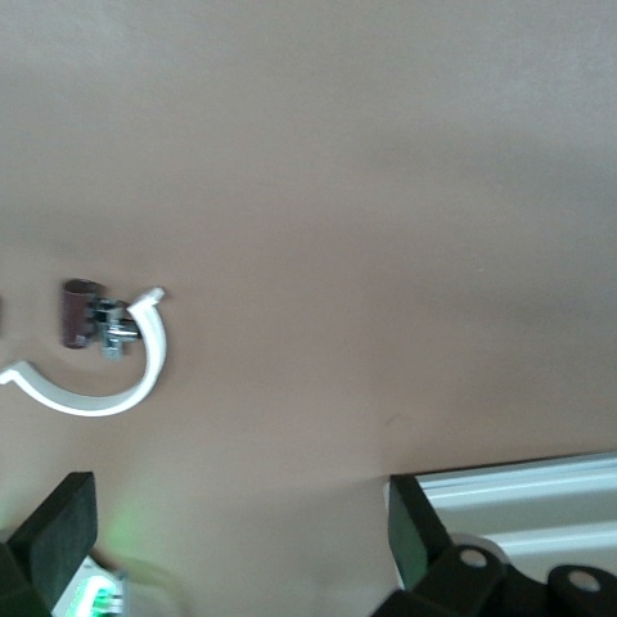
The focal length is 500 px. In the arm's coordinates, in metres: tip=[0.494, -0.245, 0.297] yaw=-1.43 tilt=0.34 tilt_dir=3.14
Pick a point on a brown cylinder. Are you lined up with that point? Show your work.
Brown cylinder: pixel (80, 292)
Spot straight below the gripper: (278, 243)
Gap right in the picture: about -0.179 m
Gap up in the picture: about -0.039 m
Picture right, in the arm's axes = (cos(yaw), sin(yaw)) = (cos(-1.43), sin(-1.43)) = (0.140, -0.990)
Picture up, in the arm's axes = (-sin(yaw), cos(yaw)) = (0.990, 0.140)
Move = gap right * picture right + gap up * picture up = -0.179 * (0.140, -0.990) + (-0.039) * (0.990, 0.140) = (-0.064, 0.172) m
Goal = tip + move = (0.494, -0.245) + (-0.064, 0.172) = (0.430, -0.073) m
Distance to move = sqrt((-0.064)^2 + 0.172^2) = 0.184 m
Lined up (within 0.02 m)? 0.184 >= 0.02, so no
